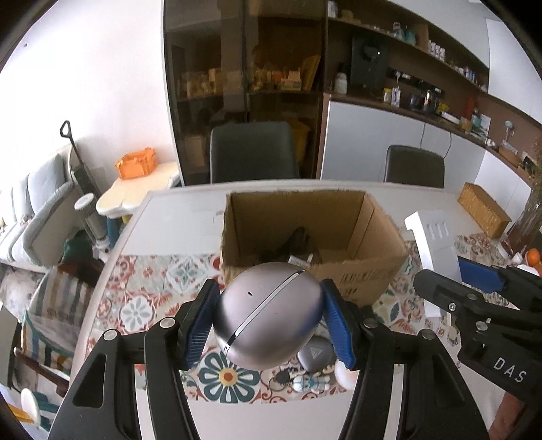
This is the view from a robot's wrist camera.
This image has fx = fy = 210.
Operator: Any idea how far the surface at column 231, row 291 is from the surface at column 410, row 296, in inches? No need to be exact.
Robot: approx 15 in
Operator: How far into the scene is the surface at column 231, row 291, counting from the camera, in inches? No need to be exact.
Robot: Roughly 4 in.
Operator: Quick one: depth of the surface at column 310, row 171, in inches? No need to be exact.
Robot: About 52 in from the camera.
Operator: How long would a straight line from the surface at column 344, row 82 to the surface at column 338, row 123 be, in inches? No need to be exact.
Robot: 14 in or so.
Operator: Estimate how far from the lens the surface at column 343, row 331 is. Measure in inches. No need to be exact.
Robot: The camera is 3 in from the surface at column 343, row 331.
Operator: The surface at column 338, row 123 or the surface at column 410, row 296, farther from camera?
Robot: the surface at column 338, row 123
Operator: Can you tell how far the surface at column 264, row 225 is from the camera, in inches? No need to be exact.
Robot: Roughly 14 in.
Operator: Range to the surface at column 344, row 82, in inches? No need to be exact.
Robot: It's roughly 38 in from the lens.
